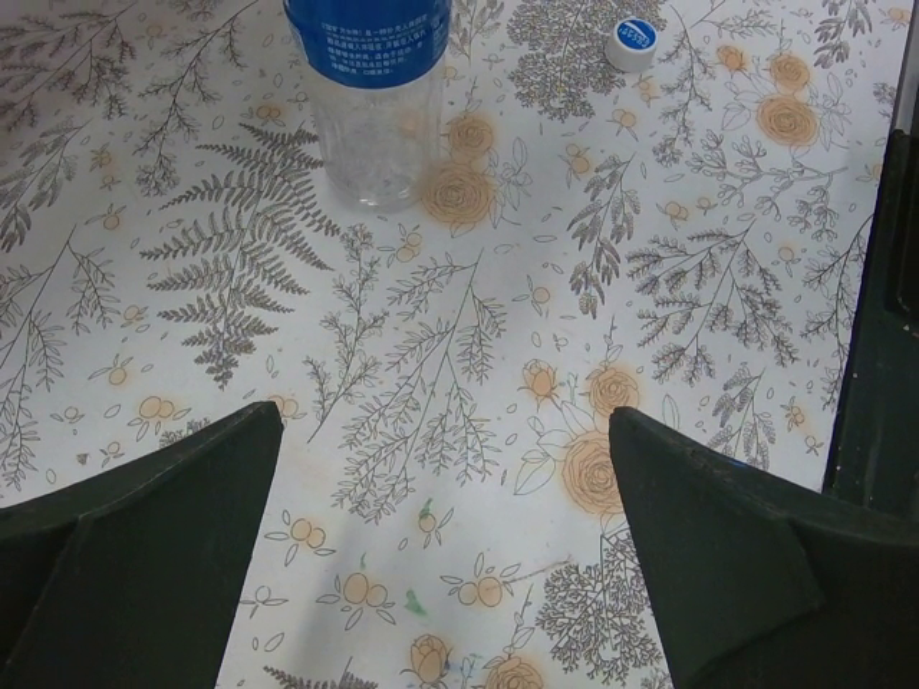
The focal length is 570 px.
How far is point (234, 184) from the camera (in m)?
0.314
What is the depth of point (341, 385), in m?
0.283
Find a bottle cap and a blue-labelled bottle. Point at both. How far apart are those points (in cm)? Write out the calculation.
Bottle cap: at (629, 46), depth ≈ 34.5 cm
Blue-labelled bottle: at (375, 50), depth ≈ 20.3 cm
Offset across the image ≈ 16.0 cm
Depth offset = 34.5 - 20.3 = 14.2 cm
Distance = sqrt(offset across the image^2 + depth offset^2) = sqrt(16.0^2 + 14.2^2) = 21.4 cm
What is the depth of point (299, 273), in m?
0.300
